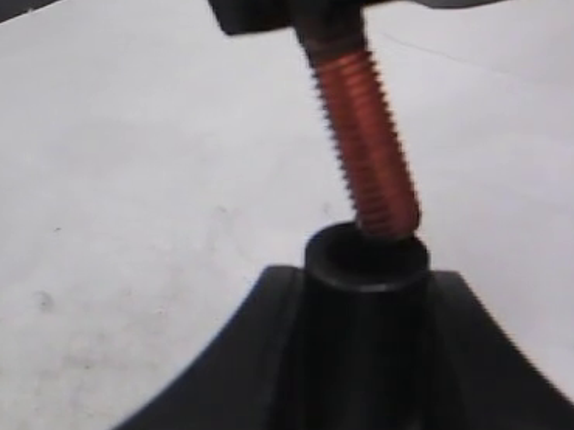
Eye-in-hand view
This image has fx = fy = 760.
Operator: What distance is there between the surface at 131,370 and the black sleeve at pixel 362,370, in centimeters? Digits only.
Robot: 27.0
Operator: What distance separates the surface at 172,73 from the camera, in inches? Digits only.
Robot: 24.3
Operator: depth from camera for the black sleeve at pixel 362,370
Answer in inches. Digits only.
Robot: 4.2
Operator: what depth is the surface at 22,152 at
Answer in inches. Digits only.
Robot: 19.7
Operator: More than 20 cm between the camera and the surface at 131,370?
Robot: Yep.
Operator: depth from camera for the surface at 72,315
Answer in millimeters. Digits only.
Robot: 386
